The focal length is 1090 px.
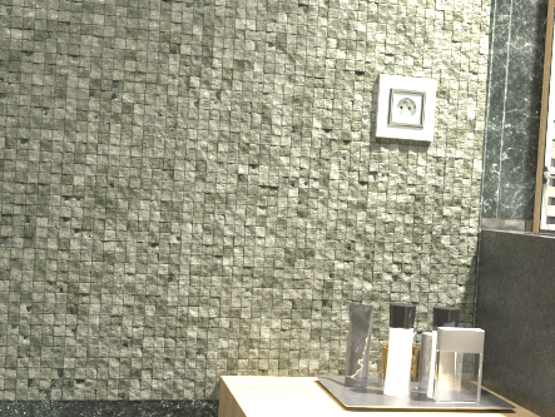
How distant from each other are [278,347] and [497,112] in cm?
68

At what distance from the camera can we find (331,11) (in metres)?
2.23

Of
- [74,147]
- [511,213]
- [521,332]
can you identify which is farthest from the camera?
[511,213]

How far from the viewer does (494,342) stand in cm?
217

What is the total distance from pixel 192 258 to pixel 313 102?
0.39m

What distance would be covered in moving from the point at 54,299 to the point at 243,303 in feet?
1.16

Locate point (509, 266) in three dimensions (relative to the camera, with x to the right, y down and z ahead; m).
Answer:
(0.45, 0.11, 2.11)

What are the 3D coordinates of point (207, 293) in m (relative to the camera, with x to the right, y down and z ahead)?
(-0.13, 0.17, 2.21)

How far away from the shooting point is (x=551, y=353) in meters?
1.88

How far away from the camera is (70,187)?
216 cm

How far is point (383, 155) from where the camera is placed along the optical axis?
225 centimetres

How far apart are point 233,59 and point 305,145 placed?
0.22 meters

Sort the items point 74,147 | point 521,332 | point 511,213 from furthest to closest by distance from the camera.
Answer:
point 511,213 → point 74,147 → point 521,332

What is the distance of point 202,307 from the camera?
221 cm

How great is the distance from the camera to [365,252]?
2.25 m

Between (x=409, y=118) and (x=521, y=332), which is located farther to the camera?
(x=409, y=118)

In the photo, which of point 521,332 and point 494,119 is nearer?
point 521,332

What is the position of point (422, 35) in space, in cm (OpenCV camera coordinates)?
(30, -36, 226)

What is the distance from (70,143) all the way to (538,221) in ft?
3.14

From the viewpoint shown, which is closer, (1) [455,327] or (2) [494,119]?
(1) [455,327]

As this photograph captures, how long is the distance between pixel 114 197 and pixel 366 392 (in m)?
0.61

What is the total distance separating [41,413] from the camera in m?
2.17

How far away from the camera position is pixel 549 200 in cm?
227
